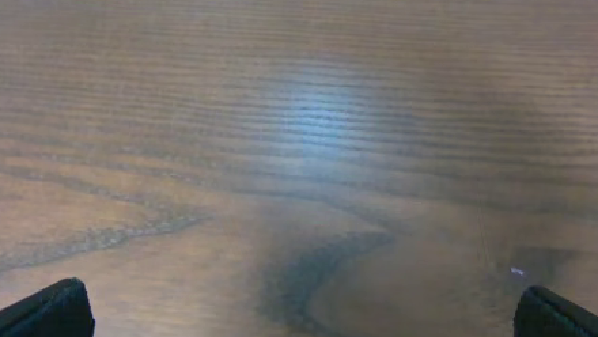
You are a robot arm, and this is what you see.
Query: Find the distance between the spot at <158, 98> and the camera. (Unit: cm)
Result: 22.3 centimetres.
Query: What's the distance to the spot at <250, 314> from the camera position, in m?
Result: 0.176 metres.
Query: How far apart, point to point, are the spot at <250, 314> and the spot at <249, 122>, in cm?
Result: 8.9 centimetres.
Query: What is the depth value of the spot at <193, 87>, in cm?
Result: 22.5 centimetres.
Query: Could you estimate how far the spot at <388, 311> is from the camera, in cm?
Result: 17.5 centimetres.
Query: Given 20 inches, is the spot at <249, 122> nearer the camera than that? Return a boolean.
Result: True
